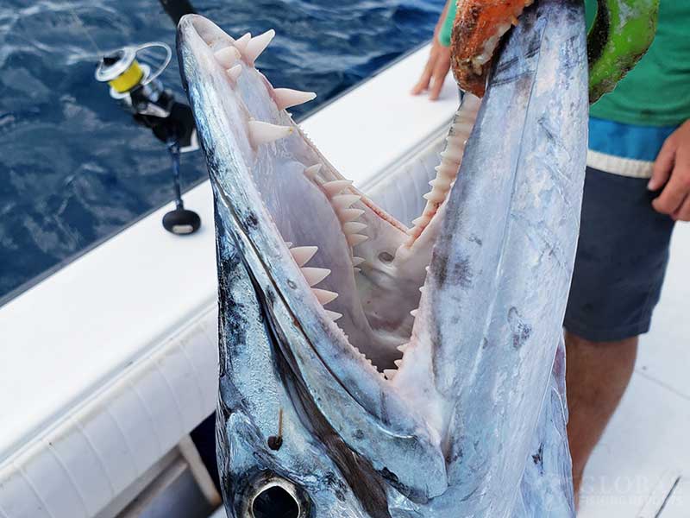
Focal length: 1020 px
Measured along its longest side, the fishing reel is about 18.0 centimeters.
